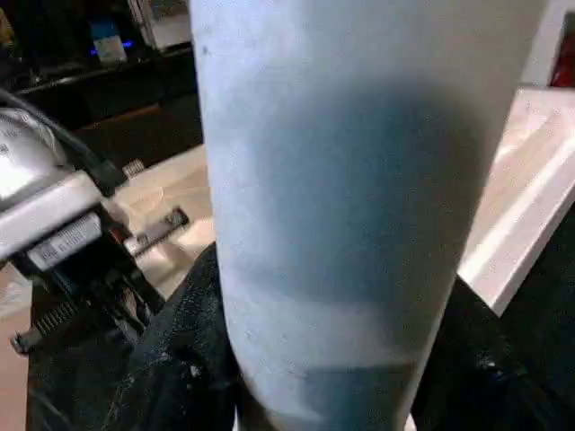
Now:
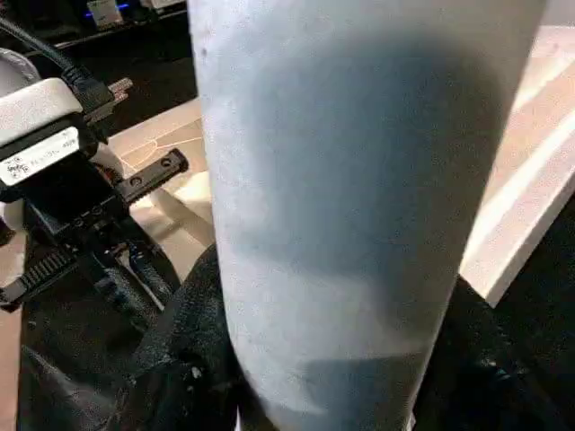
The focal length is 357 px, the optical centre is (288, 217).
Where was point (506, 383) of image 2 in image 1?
on the gripper
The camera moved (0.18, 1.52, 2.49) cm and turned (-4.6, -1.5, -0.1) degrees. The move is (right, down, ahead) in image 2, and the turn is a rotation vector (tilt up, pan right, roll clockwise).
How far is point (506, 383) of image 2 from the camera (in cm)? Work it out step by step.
Same point in image 1: it moves with the camera, so can't triangulate
Depth by eye ≈ 6.1 cm
